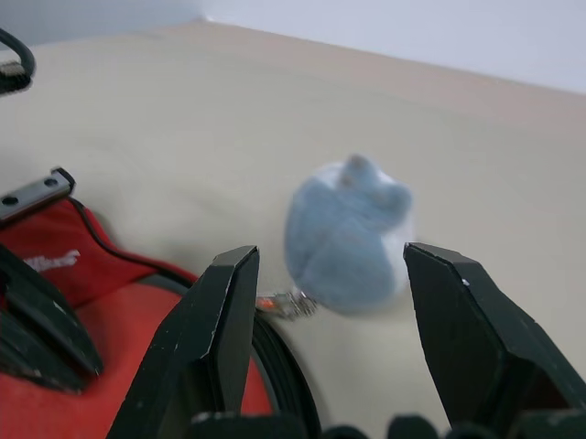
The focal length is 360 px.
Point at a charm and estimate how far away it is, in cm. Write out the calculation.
Pixel: (348, 236)
Endpoints: (284, 235), (412, 235)
Span in pixels = 412 - 284 = 128 px
Real span: about 6.4 cm
Depth = focal length * real span / span in pixels = 360 * 6.4 / 128 = 18.0 cm
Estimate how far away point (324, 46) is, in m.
0.66
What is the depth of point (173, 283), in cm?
20.0
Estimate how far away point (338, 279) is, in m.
0.17
